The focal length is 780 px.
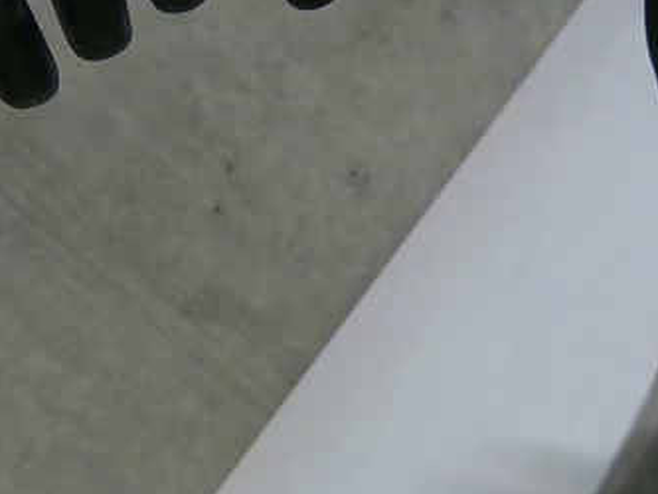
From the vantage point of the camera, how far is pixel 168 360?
2.122 feet

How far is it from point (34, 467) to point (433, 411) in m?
0.345

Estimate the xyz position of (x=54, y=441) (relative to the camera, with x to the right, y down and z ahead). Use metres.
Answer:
(-0.217, 0.154, 0.607)

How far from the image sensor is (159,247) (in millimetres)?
654

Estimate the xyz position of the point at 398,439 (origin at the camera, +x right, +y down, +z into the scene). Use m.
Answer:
(0.039, 0.110, 0.441)

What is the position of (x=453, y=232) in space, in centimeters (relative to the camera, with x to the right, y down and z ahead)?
(10.1, -1.2, 63.4)

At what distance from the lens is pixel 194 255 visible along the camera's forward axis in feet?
2.179

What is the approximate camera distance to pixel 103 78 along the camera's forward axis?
653mm

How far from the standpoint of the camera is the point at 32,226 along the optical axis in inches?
24.40

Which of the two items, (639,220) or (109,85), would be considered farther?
(109,85)

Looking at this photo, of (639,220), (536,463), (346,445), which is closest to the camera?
(536,463)

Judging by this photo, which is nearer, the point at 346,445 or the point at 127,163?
the point at 346,445

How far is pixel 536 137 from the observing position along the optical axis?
0.636m

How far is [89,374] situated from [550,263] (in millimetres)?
377

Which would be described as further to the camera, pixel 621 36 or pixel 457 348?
pixel 621 36

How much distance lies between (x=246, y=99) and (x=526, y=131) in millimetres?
247

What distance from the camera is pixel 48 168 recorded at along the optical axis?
62.9 cm

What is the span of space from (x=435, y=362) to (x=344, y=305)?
24.0cm

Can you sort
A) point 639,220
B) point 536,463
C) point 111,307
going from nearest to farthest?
point 536,463 → point 639,220 → point 111,307

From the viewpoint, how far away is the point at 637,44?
1.957 feet

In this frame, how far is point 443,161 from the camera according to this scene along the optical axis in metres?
0.763

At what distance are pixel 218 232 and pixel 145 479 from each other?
8.45 inches

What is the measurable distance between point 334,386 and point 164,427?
0.155 metres
